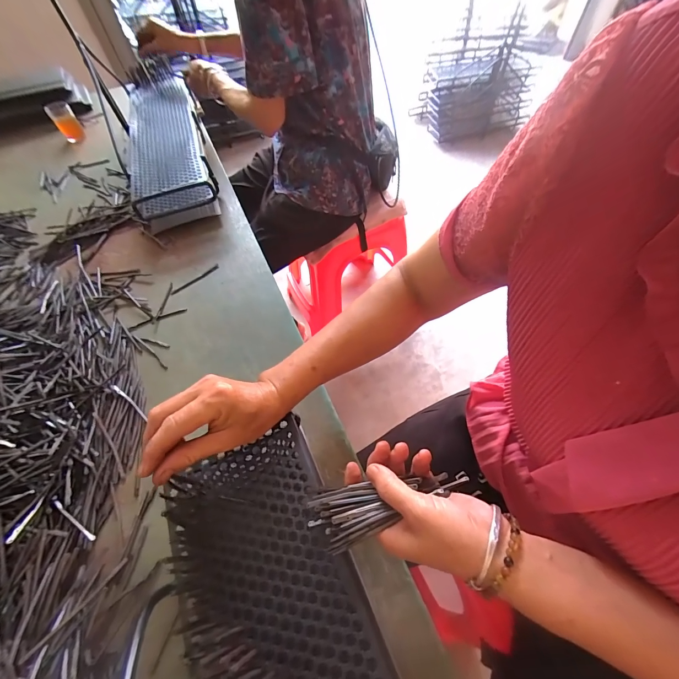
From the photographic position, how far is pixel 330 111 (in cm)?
64.5

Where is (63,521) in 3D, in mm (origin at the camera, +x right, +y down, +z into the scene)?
(-314, 207, 362)

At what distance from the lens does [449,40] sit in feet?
6.56

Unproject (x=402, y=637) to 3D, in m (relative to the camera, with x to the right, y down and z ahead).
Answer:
(0.059, 0.278, 0.297)

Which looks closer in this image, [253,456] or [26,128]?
[253,456]

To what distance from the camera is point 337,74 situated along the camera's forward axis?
596 millimetres

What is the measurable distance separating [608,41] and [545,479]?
0.937 feet

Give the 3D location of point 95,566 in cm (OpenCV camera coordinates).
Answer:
(-26.1, 24.3, 34.0)

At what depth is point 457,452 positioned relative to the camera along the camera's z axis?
1.348 ft

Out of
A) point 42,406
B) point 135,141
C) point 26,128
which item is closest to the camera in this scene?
point 42,406

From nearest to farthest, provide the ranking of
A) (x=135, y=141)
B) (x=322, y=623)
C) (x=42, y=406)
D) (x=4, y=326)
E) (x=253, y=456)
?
(x=322, y=623) → (x=253, y=456) → (x=42, y=406) → (x=4, y=326) → (x=135, y=141)

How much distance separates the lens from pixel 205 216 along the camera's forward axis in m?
0.66

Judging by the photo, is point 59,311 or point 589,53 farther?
point 59,311

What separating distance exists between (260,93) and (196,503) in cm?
66.1

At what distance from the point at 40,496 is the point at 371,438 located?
83.4cm

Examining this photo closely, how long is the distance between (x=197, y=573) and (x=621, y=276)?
0.39 metres

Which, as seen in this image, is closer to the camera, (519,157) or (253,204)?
(519,157)

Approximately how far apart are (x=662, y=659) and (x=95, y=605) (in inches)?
18.32

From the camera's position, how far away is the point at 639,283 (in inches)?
7.41

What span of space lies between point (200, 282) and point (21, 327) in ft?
0.95

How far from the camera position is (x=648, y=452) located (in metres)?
0.20

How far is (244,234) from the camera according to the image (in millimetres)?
647

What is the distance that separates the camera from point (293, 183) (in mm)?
764
